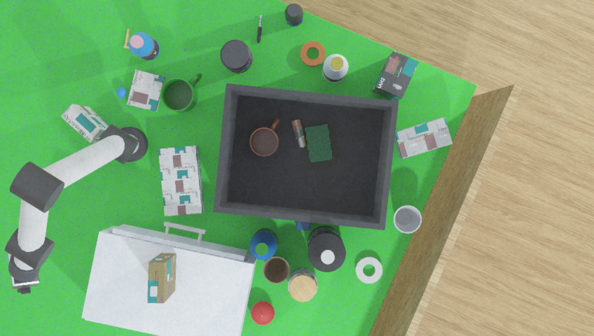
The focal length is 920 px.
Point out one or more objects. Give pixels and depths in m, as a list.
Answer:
- mug (265, 140): 2.339 m
- can (236, 56): 2.232 m

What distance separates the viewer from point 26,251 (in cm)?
182.8

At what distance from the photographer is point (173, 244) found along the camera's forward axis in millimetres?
2205

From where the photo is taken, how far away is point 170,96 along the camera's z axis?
7.682ft

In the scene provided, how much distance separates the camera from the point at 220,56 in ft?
7.33

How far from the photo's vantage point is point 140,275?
2.19m

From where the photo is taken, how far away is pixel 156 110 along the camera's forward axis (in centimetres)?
233.3

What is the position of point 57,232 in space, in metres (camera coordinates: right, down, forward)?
(-0.614, 0.164, 2.356)

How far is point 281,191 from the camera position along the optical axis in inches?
92.36

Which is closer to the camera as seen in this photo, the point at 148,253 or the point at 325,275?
the point at 148,253

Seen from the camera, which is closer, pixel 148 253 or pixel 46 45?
pixel 148 253

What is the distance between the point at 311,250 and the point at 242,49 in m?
0.52

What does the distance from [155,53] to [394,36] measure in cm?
105.1

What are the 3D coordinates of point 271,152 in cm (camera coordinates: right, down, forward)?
(-6.3, -3.7, 226.4)

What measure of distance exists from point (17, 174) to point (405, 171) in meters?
1.03

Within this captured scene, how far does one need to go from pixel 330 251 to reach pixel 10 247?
0.68 m

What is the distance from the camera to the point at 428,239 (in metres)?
2.40
